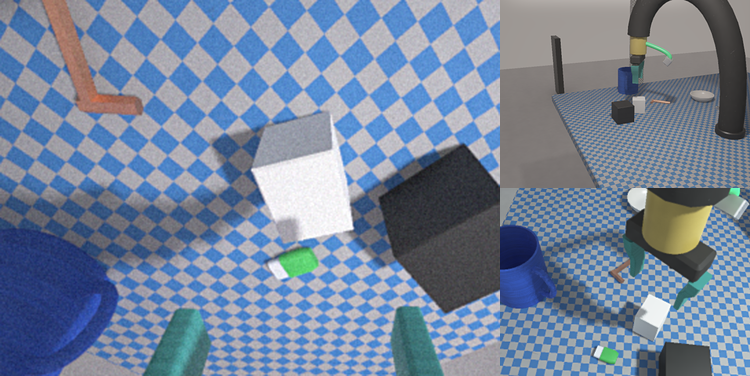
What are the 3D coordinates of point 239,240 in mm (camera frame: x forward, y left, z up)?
(250, 5, -39)

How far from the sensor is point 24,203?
0.861ft

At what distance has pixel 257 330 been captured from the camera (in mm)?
303

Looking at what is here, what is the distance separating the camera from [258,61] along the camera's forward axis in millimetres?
186

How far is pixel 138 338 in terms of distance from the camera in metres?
0.332

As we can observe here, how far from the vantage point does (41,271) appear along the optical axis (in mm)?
250

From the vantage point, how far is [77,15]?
0.637 ft

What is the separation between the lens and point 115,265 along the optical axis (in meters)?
0.283

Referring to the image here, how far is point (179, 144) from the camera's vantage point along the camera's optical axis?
0.718 ft

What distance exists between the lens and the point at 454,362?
5.371 ft

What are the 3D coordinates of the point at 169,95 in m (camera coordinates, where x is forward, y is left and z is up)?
(0.205, 0.040, 0.048)
